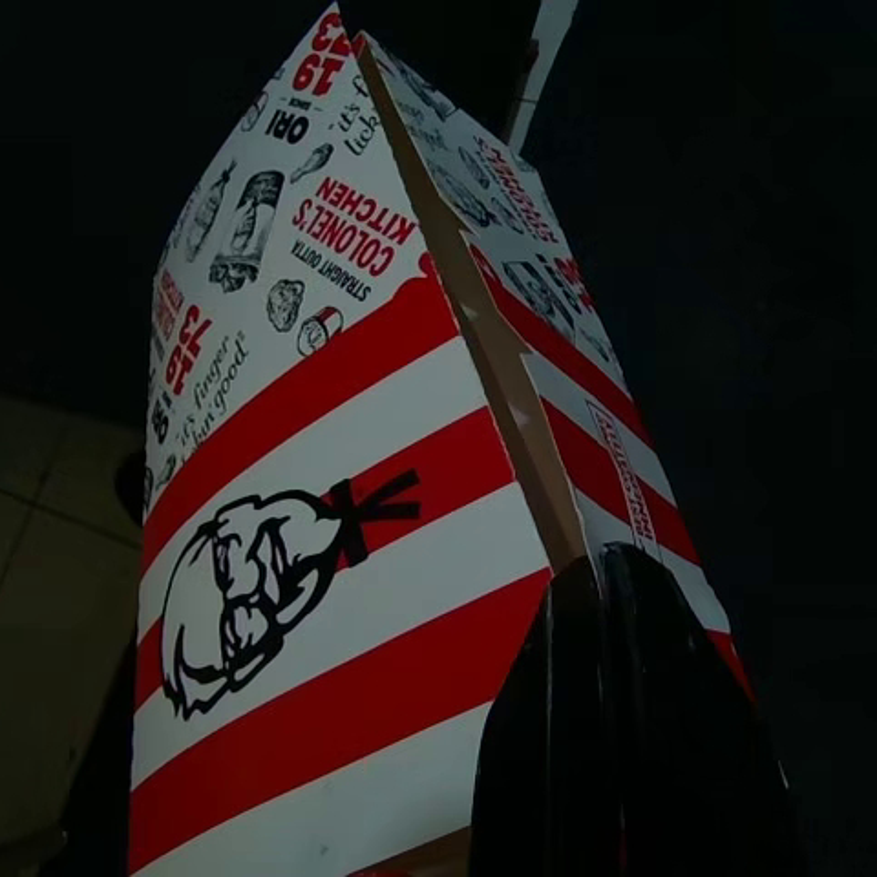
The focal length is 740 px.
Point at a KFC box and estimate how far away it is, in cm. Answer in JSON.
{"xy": [399, 433], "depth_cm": 13.3}
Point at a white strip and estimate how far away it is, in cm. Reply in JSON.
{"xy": [402, 795], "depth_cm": 11.0}
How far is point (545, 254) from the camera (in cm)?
19.6
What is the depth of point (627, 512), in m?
0.139
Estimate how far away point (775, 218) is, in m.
0.532
